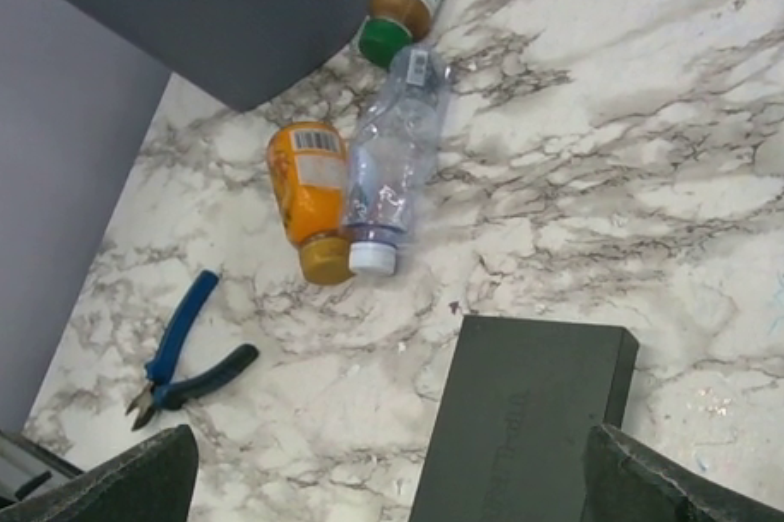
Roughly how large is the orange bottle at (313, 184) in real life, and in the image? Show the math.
Actual size ~ 12.3 cm
Edges: (298, 123), (338, 282)
Size in pixels = sqrt((338 - 298)**2 + (282 - 123)**2) = 164 px
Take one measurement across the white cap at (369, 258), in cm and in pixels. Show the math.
Actual size ~ 3.2 cm
Edges: (350, 258), (396, 258)
Size in pixels = 396 - 350 = 46 px
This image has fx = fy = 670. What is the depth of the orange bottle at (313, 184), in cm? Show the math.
Distance from the camera = focal length * actual size / size in pixels = 670 * 12.3 / 164 = 50.2 cm
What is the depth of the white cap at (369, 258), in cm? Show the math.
Distance from the camera = focal length * actual size / size in pixels = 670 * 3.2 / 46 = 46.6 cm
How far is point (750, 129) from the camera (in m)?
0.36
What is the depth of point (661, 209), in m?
0.38
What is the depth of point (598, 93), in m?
0.43
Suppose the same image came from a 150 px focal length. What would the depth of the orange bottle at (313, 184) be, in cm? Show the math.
Distance from the camera = focal length * actual size / size in pixels = 150 * 12.3 / 164 = 11.2 cm
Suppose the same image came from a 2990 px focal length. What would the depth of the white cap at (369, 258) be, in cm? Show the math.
Distance from the camera = focal length * actual size / size in pixels = 2990 * 3.2 / 46 = 208.0 cm
